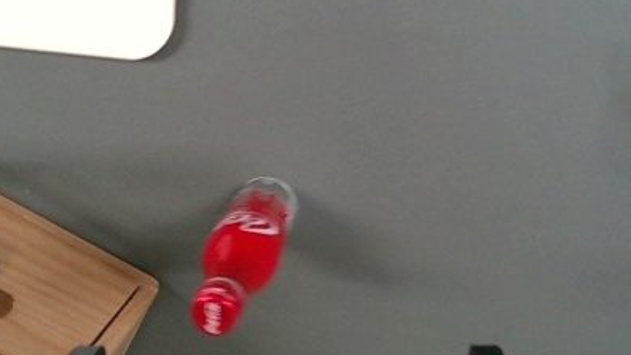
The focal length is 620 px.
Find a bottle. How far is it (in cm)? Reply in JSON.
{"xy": [242, 250], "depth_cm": 40.9}
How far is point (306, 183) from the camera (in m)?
0.52
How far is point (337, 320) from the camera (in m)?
0.56
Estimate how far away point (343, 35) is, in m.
0.49
